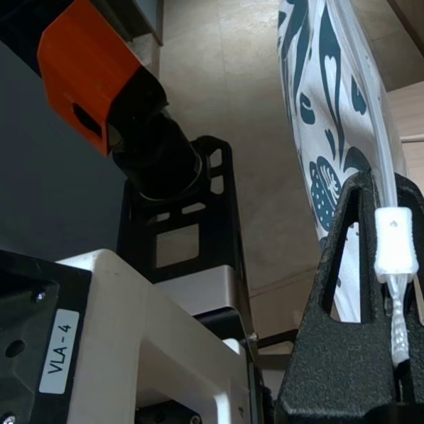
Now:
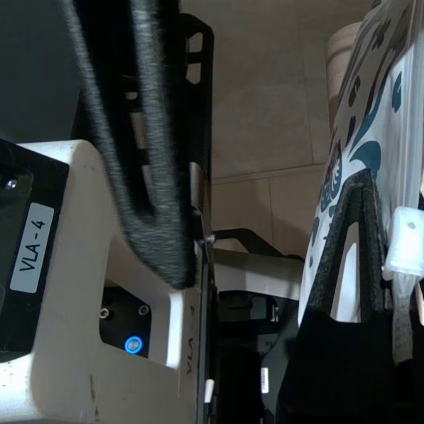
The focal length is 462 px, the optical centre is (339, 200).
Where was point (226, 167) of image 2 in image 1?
[269, 274]
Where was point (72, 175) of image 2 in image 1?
[95, 281]
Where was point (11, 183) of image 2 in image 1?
[40, 296]
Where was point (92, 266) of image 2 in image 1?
[122, 366]
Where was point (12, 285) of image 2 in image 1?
[41, 388]
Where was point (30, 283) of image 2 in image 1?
[59, 384]
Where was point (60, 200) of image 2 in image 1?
[85, 304]
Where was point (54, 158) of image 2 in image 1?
[78, 267]
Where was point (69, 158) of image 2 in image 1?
[91, 265]
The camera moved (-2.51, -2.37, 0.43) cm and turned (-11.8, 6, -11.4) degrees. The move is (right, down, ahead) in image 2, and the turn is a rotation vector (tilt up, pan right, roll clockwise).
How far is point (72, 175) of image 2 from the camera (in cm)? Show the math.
Match in image 1: (95, 281)
Lens distortion: small
Corrected for the turn = (95, 281) rotated by (11.8, -6, 11.4) degrees = (28, 130)
Parallax in y = 130 - 175 = -45 px
Pixels from centre = 130 - 200 = -70 px
Depth = (focal length * move down - pixels from centre * move ahead) / parallax = (462 * (-2.37) - (-70) * 0.43) / (-45) = (-1094.94 - (-30.1)) / (-45) = -1064.84 / (-45) = 23.7 cm
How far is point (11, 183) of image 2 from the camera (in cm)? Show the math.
Match in image 1: (40, 296)
Lens distortion: small
Corrected for the turn = (40, 296) rotated by (11.8, -6, 11.4) degrees = (-35, 134)
Parallax in y = 134 - 183 = -49 px
Pixels from centre = 134 - 200 = -66 px
Depth = (focal length * move down - pixels from centre * move ahead) / parallax = (462 * (-2.37) - (-66) * 0.43) / (-49) = (-1094.94 - (-28.38)) / (-49) = -1066.56 / (-49) = 21.8 cm
